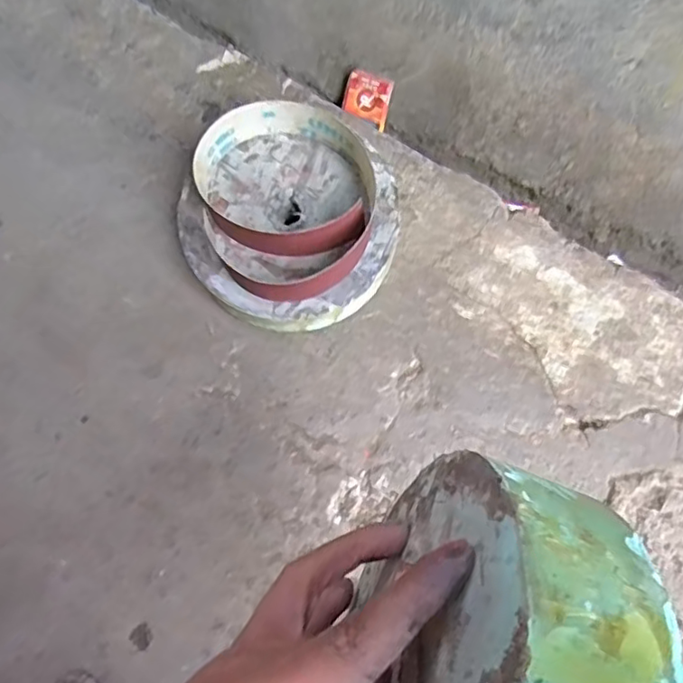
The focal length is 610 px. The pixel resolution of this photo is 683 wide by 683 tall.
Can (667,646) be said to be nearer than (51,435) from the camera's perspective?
Yes

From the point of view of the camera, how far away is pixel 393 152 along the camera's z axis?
0.490 m

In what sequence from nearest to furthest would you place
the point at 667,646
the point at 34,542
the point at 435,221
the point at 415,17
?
1. the point at 667,646
2. the point at 34,542
3. the point at 435,221
4. the point at 415,17

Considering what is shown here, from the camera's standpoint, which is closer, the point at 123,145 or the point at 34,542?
the point at 34,542

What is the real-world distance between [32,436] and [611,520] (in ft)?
1.297

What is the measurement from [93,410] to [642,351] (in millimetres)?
406

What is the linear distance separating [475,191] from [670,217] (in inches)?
14.85

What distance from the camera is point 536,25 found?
2.302 feet

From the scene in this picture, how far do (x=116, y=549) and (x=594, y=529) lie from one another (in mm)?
344

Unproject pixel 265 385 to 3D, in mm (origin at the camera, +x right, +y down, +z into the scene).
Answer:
(-56, 32, 444)

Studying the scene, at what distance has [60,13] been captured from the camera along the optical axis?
1.730 ft

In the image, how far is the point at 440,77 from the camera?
744mm

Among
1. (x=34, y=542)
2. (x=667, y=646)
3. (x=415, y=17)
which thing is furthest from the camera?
(x=415, y=17)

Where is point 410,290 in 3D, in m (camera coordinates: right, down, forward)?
(0.052, -0.039, 0.460)

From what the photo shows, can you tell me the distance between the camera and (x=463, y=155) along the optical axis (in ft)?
2.572

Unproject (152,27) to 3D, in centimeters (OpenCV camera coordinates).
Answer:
(-16.2, -26.8, 51.9)

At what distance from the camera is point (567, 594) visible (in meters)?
0.153

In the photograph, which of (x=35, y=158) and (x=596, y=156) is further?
(x=596, y=156)

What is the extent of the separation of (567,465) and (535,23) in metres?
0.534

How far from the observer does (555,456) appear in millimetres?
432

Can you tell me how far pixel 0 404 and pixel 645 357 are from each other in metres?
0.477

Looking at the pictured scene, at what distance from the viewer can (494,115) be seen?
2.454ft

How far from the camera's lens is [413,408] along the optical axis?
0.441 metres
